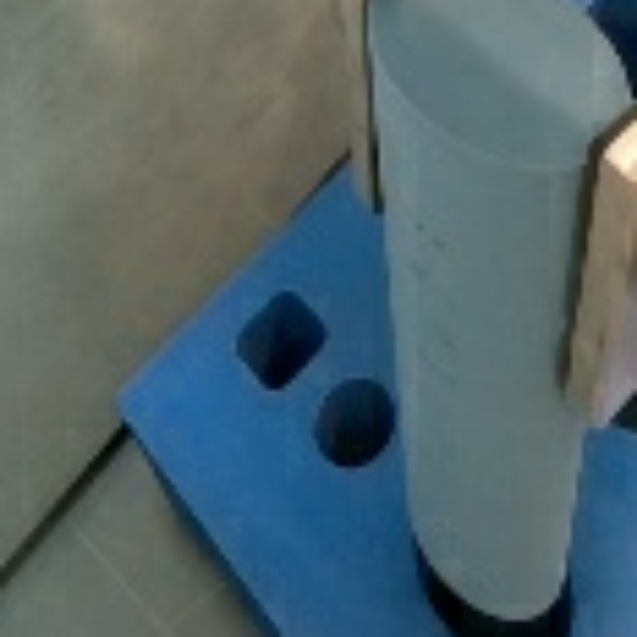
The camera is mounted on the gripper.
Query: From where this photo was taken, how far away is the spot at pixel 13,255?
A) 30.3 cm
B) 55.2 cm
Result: A
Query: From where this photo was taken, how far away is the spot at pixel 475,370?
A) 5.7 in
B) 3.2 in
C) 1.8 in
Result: A
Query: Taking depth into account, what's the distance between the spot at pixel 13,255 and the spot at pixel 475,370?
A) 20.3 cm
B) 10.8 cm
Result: A
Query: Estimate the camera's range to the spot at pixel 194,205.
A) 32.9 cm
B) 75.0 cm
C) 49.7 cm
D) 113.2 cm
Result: A
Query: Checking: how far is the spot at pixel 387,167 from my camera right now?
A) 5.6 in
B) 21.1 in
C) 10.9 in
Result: A
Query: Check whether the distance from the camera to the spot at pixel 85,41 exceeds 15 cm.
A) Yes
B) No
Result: A
